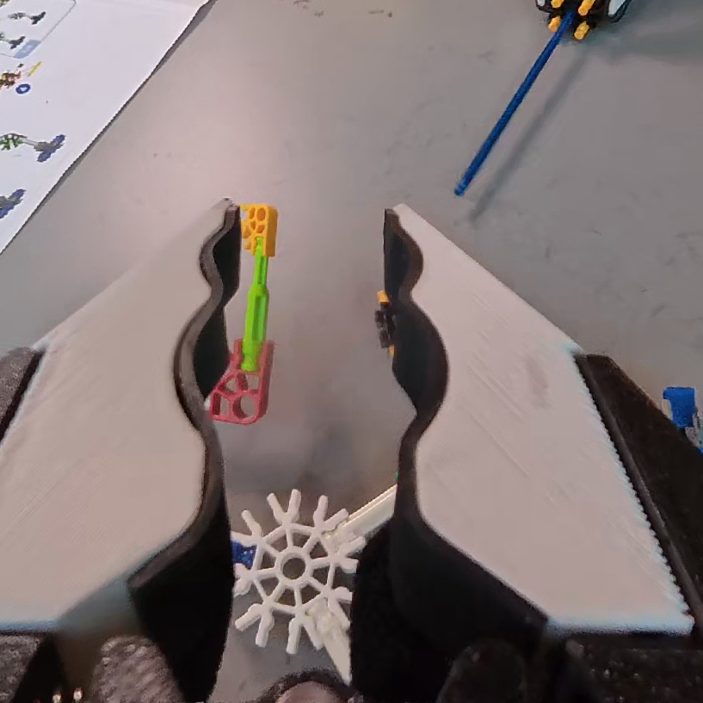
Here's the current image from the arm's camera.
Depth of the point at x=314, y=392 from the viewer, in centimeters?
around 21.3cm
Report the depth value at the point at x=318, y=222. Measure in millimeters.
around 245mm
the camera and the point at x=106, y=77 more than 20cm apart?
yes
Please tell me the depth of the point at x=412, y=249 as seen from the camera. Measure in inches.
around 4.7in
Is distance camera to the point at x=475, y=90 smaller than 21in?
yes
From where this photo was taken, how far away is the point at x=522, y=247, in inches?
around 9.2in
